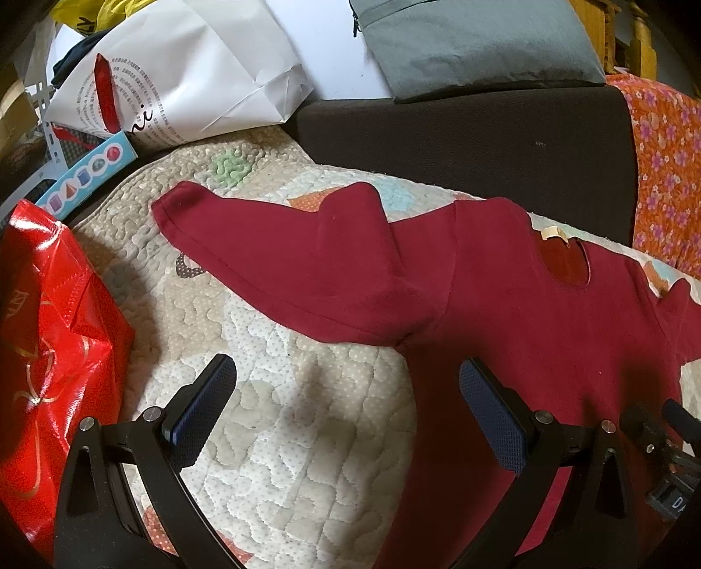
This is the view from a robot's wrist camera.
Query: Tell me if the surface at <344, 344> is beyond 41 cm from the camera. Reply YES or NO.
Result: NO
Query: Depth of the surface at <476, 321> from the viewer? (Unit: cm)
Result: About 19.9 cm
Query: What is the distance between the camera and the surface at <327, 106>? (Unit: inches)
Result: About 15.1 in
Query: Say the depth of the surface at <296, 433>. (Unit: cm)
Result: About 16.2 cm
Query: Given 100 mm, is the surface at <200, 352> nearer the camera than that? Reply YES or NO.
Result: NO
